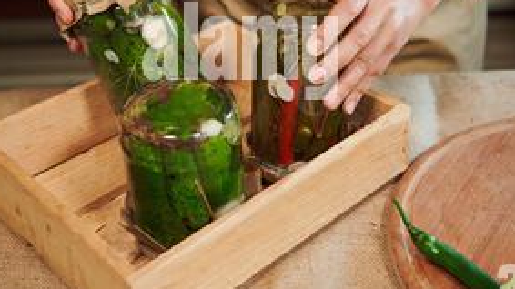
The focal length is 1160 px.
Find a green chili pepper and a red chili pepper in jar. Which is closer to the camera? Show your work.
Green chili pepper: at (464, 271), depth ≈ 90.8 cm
Red chili pepper in jar: at (288, 124), depth ≈ 101.9 cm
Depths: 90.8 < 101.9
Answer: green chili pepper
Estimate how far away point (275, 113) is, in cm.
102.4
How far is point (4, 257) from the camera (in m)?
0.998
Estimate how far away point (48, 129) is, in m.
1.072
